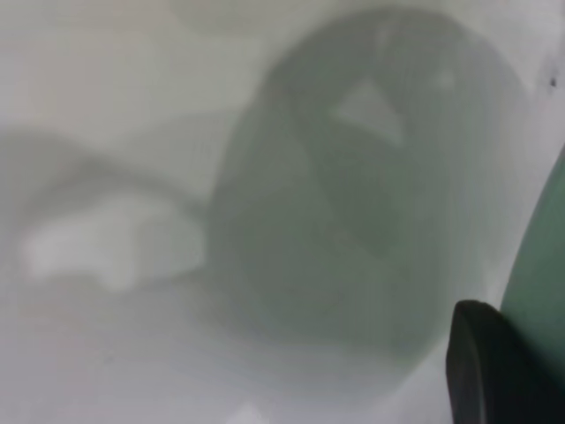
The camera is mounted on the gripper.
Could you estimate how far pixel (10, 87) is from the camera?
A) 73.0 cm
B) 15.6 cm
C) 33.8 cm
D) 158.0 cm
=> B
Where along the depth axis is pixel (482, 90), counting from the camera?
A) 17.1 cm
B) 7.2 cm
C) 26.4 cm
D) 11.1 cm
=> C
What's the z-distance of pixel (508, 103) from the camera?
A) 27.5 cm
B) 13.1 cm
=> A
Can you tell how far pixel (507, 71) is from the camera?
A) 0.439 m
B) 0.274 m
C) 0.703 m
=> B
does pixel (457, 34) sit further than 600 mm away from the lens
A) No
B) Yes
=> A
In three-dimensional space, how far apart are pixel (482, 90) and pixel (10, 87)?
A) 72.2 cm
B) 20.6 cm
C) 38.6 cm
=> B
